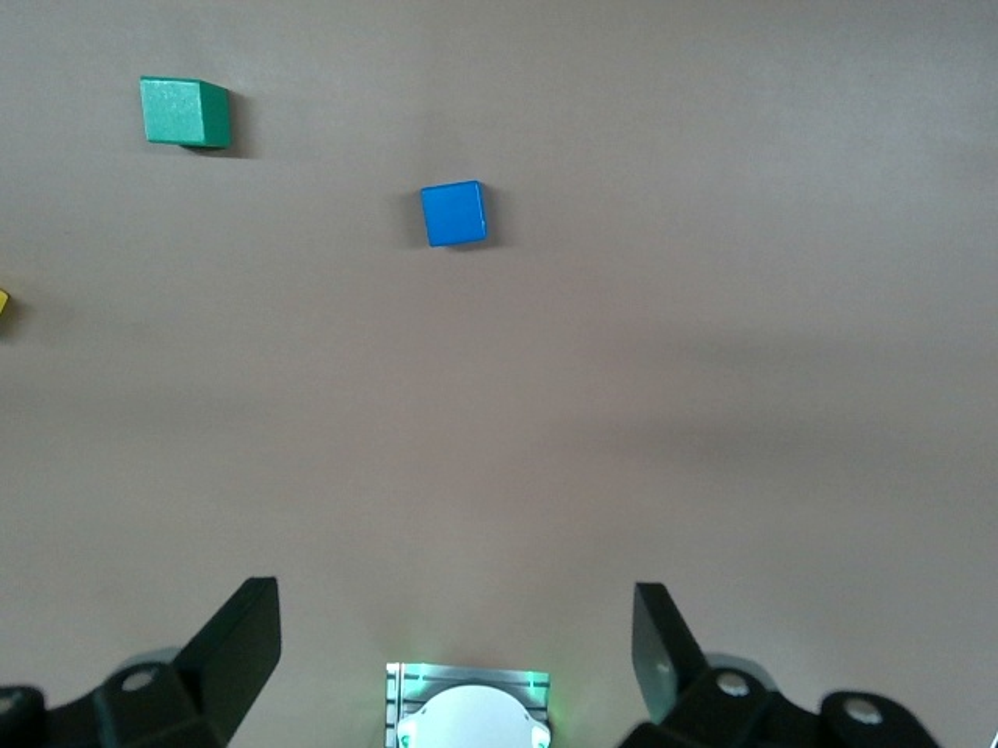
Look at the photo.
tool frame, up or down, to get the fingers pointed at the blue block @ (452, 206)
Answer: up
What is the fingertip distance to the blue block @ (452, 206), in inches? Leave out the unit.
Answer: 15.9
